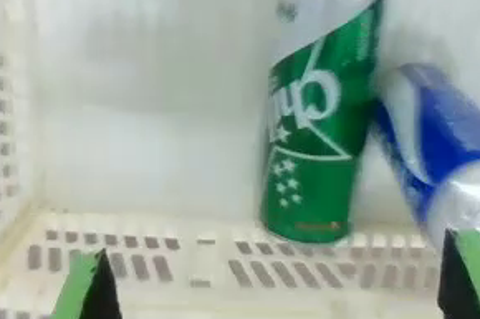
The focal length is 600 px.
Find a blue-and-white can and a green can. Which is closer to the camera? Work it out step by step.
Blue-and-white can: pixel (467, 176), depth ≈ 19.9 cm
Green can: pixel (320, 93), depth ≈ 28.3 cm
Compare the depths: 19.9 < 28.3
Answer: blue-and-white can
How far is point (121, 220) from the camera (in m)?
0.340
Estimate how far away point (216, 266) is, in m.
0.302
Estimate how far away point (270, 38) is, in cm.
31.5
